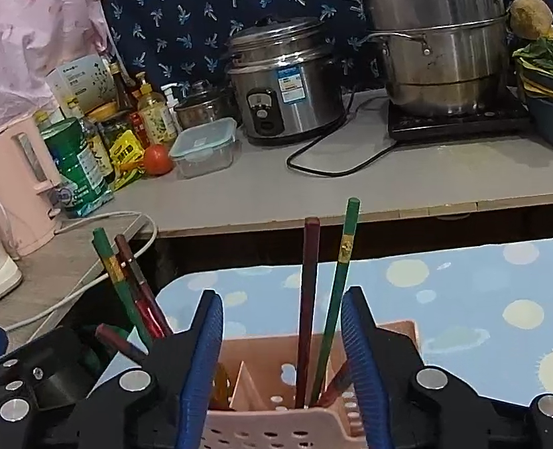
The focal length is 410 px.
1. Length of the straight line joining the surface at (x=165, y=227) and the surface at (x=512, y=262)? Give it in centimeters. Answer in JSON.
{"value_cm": 56.3}
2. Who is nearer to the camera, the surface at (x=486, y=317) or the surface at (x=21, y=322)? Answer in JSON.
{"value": "surface at (x=486, y=317)"}
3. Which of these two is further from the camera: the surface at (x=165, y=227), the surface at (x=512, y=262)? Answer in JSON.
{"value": "surface at (x=165, y=227)"}
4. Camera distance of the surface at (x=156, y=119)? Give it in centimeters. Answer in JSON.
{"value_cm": 106.1}
